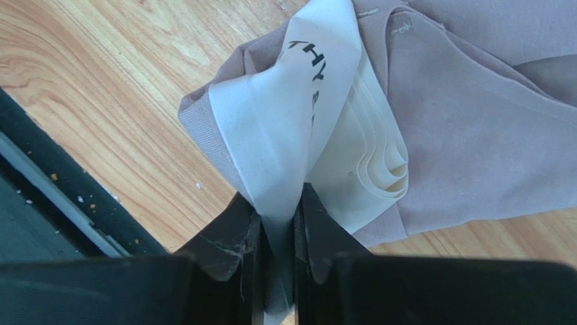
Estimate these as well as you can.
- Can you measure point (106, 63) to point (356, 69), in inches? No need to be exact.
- Approximately 4 inches.
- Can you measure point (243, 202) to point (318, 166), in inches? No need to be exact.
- Approximately 1 inch.
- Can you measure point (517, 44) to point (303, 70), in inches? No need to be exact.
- Approximately 3 inches.
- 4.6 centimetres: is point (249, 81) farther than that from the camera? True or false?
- true
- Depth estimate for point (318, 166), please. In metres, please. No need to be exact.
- I'd estimate 0.13 metres.
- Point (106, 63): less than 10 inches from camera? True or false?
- true
